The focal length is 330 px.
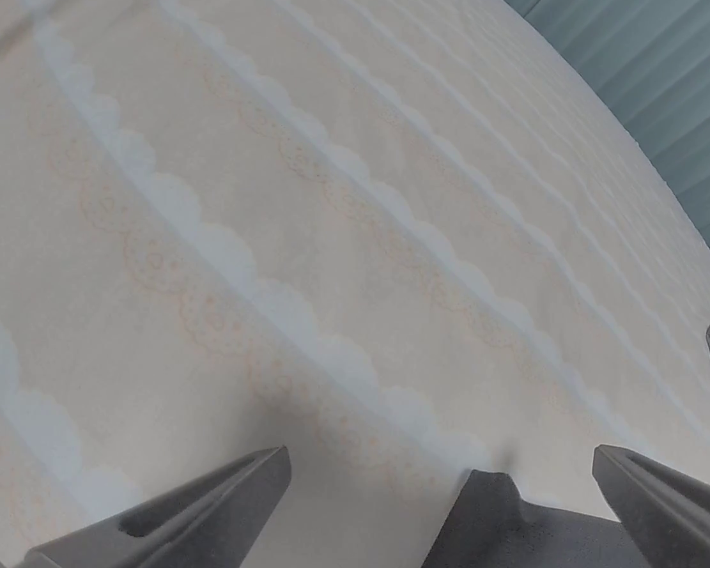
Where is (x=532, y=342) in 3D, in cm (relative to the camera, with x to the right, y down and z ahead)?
(9.0, 3.0, 15.3)

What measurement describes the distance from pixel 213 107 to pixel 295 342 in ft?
0.369

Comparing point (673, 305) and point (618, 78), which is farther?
point (618, 78)

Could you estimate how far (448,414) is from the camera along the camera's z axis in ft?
0.389

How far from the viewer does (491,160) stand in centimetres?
21.7

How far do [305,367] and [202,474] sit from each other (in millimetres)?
45

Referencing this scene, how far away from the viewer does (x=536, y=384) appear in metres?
0.142

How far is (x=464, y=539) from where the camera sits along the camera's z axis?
88mm

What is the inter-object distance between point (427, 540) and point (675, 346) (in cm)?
34.7

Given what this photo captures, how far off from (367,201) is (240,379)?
9.2cm

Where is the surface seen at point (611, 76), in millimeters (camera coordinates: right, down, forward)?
(932, -831, 894)

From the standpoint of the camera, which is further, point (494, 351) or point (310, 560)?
point (494, 351)

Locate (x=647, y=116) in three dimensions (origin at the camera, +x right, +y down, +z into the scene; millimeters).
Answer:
(1095, -687, 881)

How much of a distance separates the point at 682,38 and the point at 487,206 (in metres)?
1.411

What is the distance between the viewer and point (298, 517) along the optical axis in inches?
3.41

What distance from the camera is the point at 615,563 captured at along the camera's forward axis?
0.088 meters

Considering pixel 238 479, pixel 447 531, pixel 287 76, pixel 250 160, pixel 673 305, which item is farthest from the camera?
pixel 673 305

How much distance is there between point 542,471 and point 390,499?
0.255ft

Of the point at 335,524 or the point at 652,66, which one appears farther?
the point at 652,66

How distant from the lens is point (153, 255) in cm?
10.5

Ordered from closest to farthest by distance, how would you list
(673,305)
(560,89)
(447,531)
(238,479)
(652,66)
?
(238,479) < (447,531) < (673,305) < (560,89) < (652,66)

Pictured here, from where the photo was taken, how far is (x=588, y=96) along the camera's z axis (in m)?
0.621

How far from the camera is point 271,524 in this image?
0.083 m
